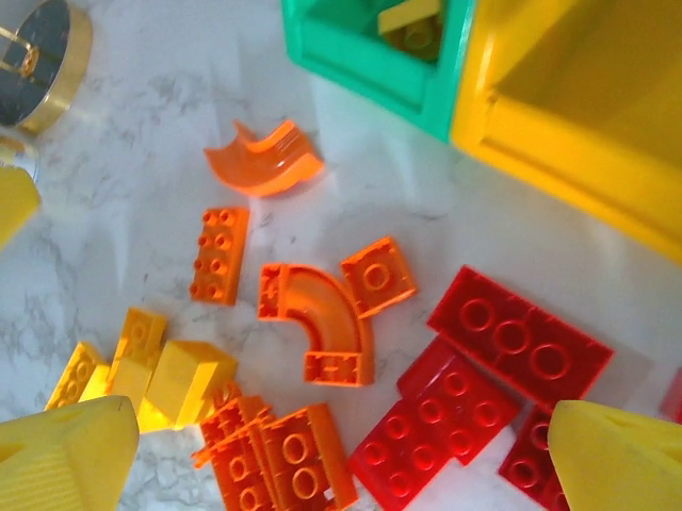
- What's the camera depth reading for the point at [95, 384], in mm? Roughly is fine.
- 289 mm
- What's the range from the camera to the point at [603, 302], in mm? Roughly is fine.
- 171 mm
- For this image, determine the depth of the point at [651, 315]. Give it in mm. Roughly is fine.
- 163 mm
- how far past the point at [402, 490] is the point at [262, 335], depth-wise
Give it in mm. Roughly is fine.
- 79 mm
